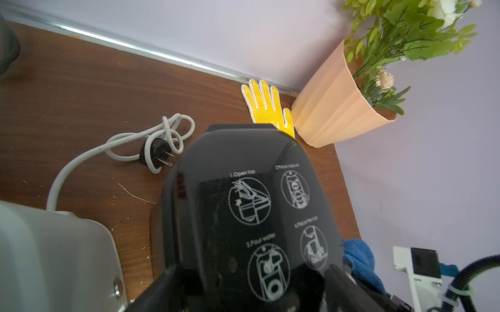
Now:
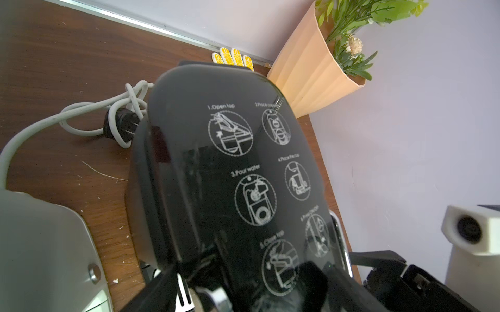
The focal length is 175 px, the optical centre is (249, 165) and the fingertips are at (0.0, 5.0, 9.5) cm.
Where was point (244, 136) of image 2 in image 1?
[262, 203]
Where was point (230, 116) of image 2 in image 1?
[250, 183]
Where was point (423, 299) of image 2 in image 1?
out of view
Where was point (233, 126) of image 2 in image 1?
[252, 193]
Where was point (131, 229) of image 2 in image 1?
[152, 250]
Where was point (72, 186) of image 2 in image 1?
[107, 205]
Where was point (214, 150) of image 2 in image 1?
[232, 219]
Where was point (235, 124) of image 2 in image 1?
[254, 191]
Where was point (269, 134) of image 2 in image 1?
[288, 198]
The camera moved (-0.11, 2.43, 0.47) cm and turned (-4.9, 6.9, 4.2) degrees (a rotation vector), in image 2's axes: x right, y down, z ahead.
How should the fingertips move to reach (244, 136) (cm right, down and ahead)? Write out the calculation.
Match in image 1: (262, 203)
Lens distortion: small
Without the rotation = (262, 203) rotated by (4.9, -6.9, -4.2) degrees = (243, 187)
Parallax in y = 187 - 136 = 51 px
Pixels from centre = 187 - 165 = 22 px
Depth = (focal length · move down - pixels from centre · move ahead) / parallax = (175 · 2.43 - 22 · 0.47) / 51 = (425.25 - 10.34) / 51 = 414.91 / 51 = 8.1 cm
Right of the camera = (x - centre x) · depth / focal length = (244 - 249) · 8.1 / 175 = -0.2 cm
Down from the camera = (y - centre y) · depth / focal length = (136 - 165) · 8.1 / 175 = -1.3 cm
Offset = (right, down, depth) - fingertips = (-0.2, -1.3, 8.1) - (0.0, 5.0, 9.5) = (-0.2, -6.3, -1.4) cm
Between the fingers? no
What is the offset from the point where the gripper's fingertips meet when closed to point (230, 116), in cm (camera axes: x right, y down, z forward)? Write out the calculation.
Match in image 1: (250, 183)
Lens distortion: small, but non-square pixels can throw off triangulation
Estimated depth ≈ 8.7 cm
Right of the camera ≈ -1.0 cm
Down from the camera ≈ -2.2 cm
Offset = (right, down, depth) - fingertips = (-1.0, -2.2, 8.7) - (0.0, 5.0, 9.5) = (-1.0, -7.2, -0.8) cm
Between the fingers? no
